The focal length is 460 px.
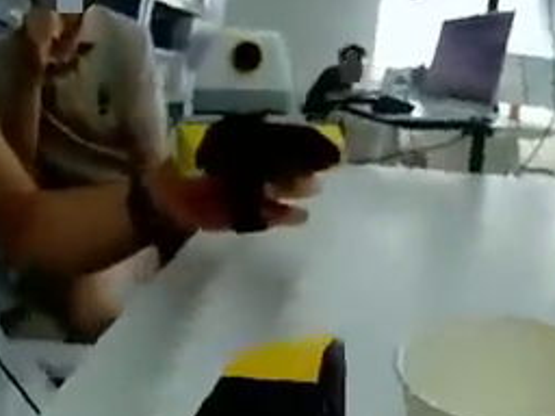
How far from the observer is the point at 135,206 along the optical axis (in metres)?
0.436

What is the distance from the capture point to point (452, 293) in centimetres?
36.9

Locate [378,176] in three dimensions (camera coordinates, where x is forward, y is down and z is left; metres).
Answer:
(0.811, -0.057, -0.182)

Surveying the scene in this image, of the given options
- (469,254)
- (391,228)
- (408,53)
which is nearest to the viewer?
(469,254)

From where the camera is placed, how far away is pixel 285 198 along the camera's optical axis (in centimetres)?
36.7

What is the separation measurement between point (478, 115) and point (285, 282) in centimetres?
68.6

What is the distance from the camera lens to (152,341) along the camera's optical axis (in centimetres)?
29.2

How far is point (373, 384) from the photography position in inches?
10.14

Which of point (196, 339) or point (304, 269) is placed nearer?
point (196, 339)

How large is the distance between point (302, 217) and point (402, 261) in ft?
0.387

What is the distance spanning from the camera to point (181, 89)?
3.039 m

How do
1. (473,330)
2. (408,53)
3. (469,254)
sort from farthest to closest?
(408,53) → (469,254) → (473,330)

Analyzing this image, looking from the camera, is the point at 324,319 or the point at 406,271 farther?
the point at 406,271

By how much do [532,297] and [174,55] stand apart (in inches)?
110.69

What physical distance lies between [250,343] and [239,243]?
181 mm

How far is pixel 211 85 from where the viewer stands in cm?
33.3

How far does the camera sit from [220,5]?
11.283 ft

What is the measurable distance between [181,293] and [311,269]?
12.5cm

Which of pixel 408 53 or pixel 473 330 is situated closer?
pixel 473 330

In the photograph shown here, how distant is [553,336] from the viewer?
0.432 feet

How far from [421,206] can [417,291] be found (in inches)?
11.03

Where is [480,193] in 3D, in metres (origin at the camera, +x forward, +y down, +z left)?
(0.711, -0.020, -0.335)

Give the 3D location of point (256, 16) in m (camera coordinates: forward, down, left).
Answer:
(4.701, -2.004, 0.327)
